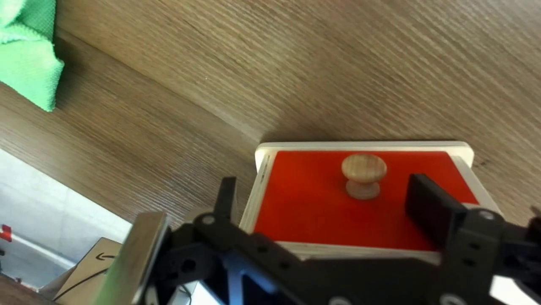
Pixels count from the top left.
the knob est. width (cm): 2.1
